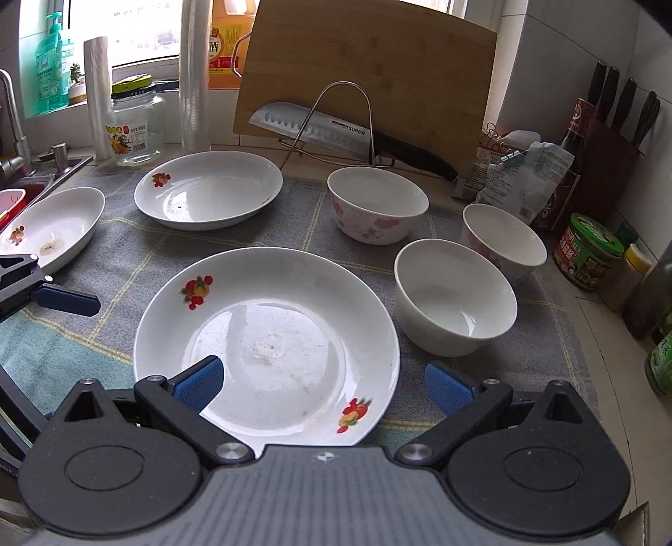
Q1. Estimate the camera's range to pixel 414,249.
[A] 5in [B] 10in
A1. B

Q2. Is it more than 2in from the camera to pixel 140,405?
[A] Yes [B] No
A2. A

Q3. Guess how far pixel 229,73 is from the lens.
[A] 36in [B] 17in
A3. B

Q4. Quick one: depth of pixel 185,116?
[A] 8in [B] 16in
A4. B

Q5. Give me the direct distance from pixel 68,371 to pixel 140,405.
[A] 7in [B] 13in [C] 4in
A5. A

